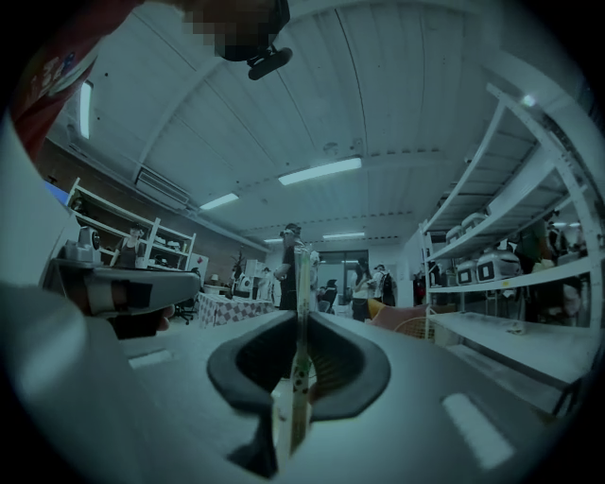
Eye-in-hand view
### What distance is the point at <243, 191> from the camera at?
2.73 metres

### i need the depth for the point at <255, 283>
5.54 metres

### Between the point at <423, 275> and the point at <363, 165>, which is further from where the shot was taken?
the point at <423, 275>

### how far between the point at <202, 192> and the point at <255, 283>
3.98 metres

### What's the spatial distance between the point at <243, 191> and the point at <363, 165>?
2.31 metres

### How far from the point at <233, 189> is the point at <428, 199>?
4.33 metres

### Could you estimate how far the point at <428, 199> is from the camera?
2.49 metres

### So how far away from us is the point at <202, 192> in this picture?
2.81 metres

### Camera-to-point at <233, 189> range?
2.78 metres

